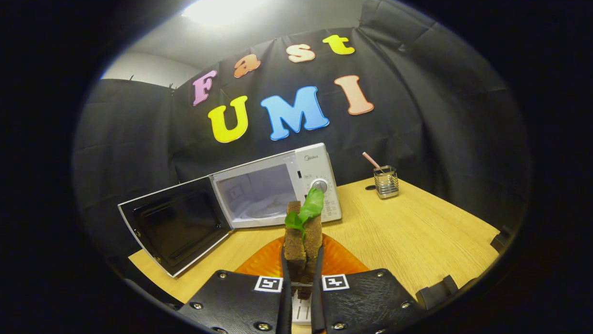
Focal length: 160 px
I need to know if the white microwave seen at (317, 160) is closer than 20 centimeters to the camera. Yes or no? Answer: no
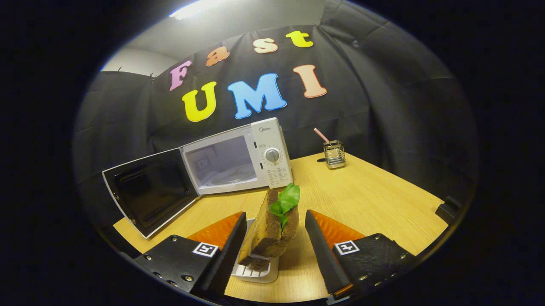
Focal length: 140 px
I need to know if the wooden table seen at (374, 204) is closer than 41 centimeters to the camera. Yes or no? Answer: yes
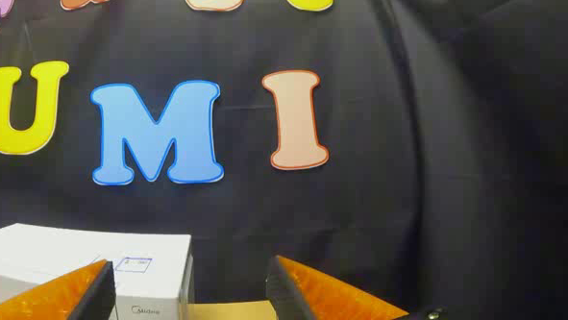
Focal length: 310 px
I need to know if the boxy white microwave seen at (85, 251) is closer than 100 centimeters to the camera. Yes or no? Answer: yes
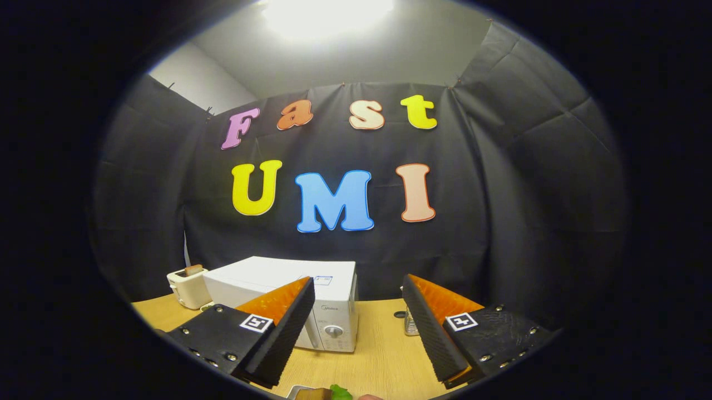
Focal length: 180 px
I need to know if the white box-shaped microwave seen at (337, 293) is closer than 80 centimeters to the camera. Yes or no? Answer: yes
